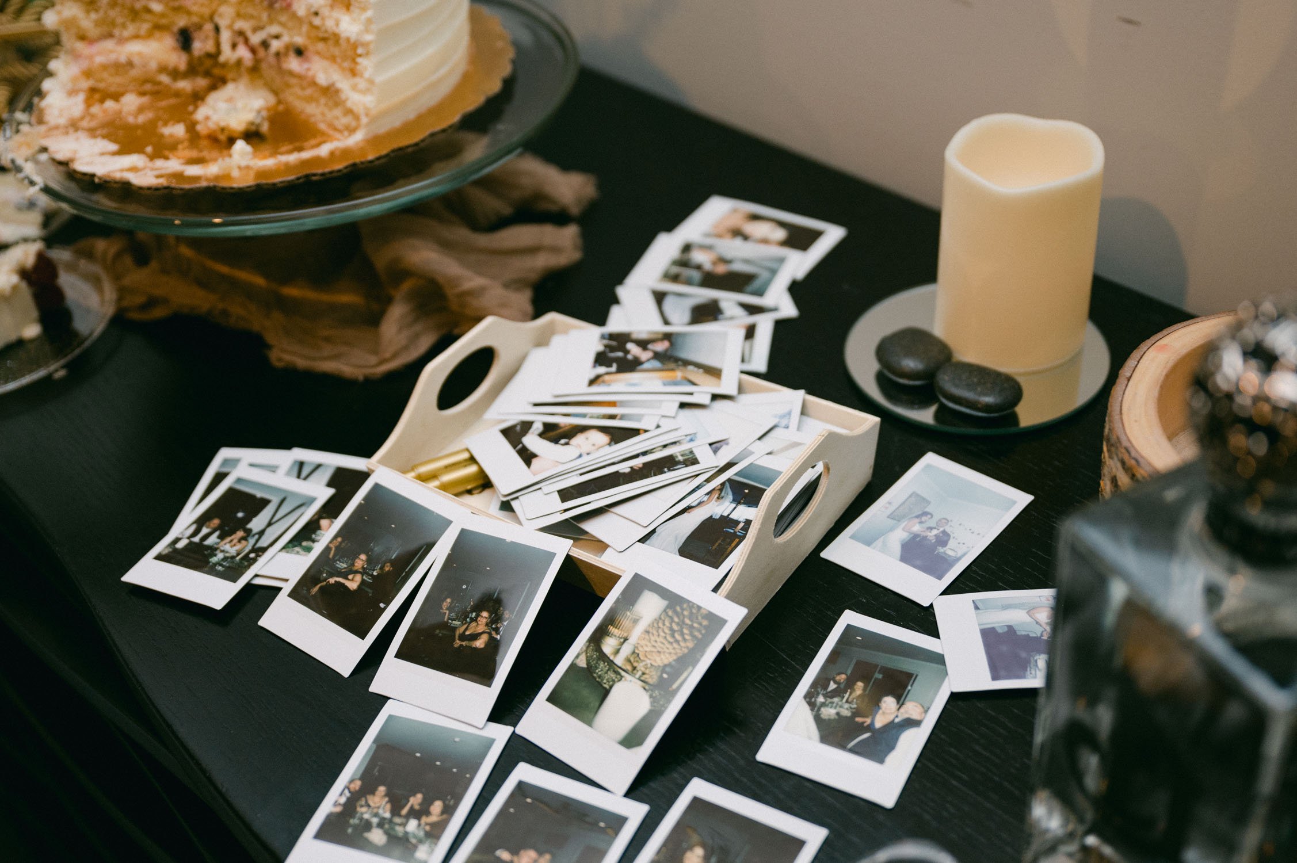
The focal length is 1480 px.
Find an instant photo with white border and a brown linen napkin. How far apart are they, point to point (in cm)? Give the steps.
Instant photo with white border: at (586, 736), depth ≈ 60.2 cm
Brown linen napkin: at (363, 274), depth ≈ 85.7 cm
Gap across the image ≈ 25.7 cm
Depth gap = 85.7 - 60.2 = 25.5 cm
Straight-line distance = √(gap across the image² + depth gap²) = √(25.7² + 25.5²) = 36.2 cm
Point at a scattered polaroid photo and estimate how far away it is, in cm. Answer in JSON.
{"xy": [628, 675], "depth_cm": 60.7}
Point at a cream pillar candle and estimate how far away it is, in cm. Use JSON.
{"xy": [1018, 239], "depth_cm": 67.9}
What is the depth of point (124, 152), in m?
0.779
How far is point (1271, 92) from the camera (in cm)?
70.5
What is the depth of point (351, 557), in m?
0.676
